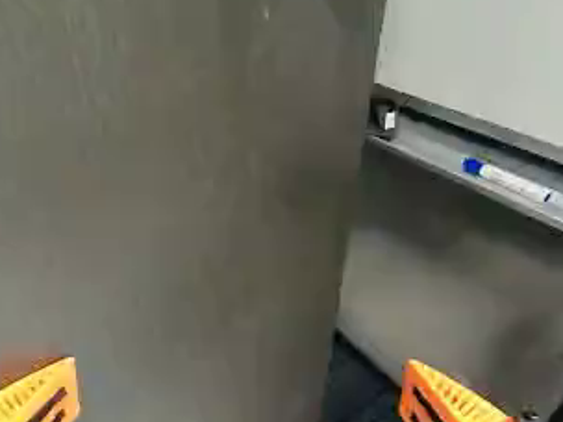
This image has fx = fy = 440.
Is the narrow grey whiteboard tray @ (x=432, y=154) nearer to the point the photo was taken from than the point at (x=471, y=228)? Write 1 for yes and 0 for no.
1
In this image, is the point at (x=508, y=36) over 40 cm away from the camera? Write 1 for yes and 0 for no.
1
Please report the distance between the lens and the point at (x=456, y=256). Answer in a sentence.
The point at (x=456, y=256) has a depth from the camera of 94.2 cm.
camera to the point at (x=387, y=124) distance pls
Answer in a sentence.
The z-distance from the camera to the point at (x=387, y=124) is 78.6 cm.
What's the depth of the point at (x=421, y=291) in this frame? Answer in a sentence.
The camera is separated from the point at (x=421, y=291) by 103.9 cm.
